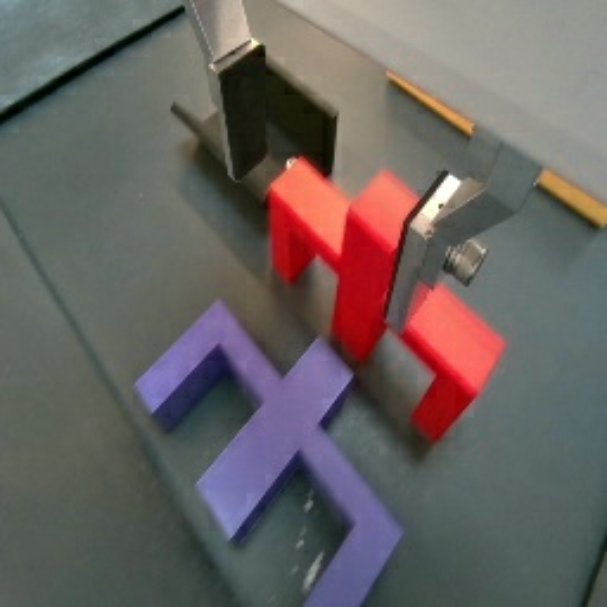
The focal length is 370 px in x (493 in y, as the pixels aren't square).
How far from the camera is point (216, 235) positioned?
314mm

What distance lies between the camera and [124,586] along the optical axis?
0.176 meters

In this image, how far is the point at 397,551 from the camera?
22.0 cm

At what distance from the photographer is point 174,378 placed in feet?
0.757

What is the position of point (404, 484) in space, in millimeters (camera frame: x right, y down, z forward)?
(69, 87, 235)

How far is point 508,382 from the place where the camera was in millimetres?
263

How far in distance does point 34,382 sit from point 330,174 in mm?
259

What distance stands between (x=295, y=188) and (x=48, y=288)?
20.8 centimetres

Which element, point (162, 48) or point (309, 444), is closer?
point (309, 444)

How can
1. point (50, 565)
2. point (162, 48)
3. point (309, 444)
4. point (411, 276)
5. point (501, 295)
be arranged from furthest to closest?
point (162, 48) > point (501, 295) > point (309, 444) > point (50, 565) > point (411, 276)

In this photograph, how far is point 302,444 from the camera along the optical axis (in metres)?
0.215

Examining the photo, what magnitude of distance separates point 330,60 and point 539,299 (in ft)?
0.933

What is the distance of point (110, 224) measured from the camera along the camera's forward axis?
31.8 centimetres

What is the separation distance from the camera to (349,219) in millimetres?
196

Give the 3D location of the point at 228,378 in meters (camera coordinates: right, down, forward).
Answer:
(-0.048, 0.040, 0.263)

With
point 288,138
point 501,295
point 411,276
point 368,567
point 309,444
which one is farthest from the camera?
point 288,138

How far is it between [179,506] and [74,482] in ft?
0.199

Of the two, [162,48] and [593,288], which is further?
[162,48]

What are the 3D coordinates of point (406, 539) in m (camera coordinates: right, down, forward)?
(0.067, 0.108, 0.223)

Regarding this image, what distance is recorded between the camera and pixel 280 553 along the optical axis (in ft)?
0.720

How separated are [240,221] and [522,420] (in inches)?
9.57

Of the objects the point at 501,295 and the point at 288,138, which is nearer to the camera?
the point at 501,295

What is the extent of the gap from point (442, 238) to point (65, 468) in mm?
207
